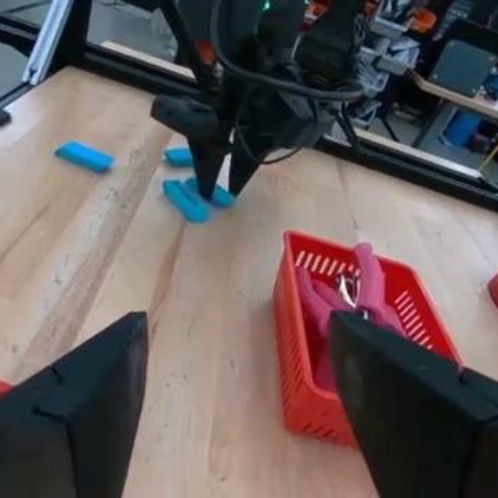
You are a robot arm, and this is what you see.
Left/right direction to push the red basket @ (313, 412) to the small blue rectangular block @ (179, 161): left.
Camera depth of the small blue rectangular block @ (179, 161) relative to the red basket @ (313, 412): farther.
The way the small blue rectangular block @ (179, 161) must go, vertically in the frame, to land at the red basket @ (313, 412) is down.
